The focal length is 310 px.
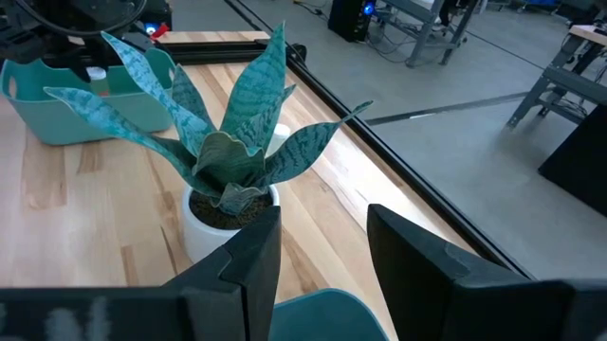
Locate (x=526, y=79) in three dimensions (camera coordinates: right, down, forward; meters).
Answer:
(2.558, -1.013, 3.495)

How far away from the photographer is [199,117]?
0.280 m

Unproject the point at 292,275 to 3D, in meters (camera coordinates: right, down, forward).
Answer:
(-0.010, 0.117, 0.341)

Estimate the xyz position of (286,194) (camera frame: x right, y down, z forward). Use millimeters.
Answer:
(-20, 36, 431)

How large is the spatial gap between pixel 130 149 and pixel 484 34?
16.840 ft

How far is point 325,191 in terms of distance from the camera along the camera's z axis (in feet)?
1.469

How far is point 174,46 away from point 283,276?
57.2 cm

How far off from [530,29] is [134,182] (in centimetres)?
634.8

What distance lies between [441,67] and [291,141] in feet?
11.681

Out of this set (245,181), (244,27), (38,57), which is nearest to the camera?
(245,181)

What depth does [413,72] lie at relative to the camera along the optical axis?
309.1 cm

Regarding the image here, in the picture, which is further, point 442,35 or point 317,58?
point 442,35

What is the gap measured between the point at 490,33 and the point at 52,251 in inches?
212.49

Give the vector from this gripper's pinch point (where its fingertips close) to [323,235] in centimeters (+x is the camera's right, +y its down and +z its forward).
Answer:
(1.7, 6.6, 28.1)

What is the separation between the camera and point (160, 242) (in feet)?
1.118

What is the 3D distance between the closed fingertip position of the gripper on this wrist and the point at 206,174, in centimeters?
15.6

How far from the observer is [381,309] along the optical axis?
1.080 feet

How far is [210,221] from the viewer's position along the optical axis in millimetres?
291

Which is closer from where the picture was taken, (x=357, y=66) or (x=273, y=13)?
(x=357, y=66)

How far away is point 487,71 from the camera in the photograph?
3476 millimetres

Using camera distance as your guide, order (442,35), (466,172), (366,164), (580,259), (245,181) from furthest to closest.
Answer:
1. (442,35)
2. (466,172)
3. (580,259)
4. (366,164)
5. (245,181)

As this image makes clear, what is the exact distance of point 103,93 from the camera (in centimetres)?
47.7

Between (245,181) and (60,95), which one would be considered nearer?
(60,95)

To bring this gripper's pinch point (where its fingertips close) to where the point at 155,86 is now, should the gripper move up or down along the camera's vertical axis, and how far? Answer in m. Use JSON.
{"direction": "up", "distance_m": 0.076}

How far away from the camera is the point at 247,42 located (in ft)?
2.517

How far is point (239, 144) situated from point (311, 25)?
3.828 meters

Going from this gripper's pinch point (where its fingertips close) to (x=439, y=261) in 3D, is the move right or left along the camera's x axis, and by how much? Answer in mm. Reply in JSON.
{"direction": "right", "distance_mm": 19}
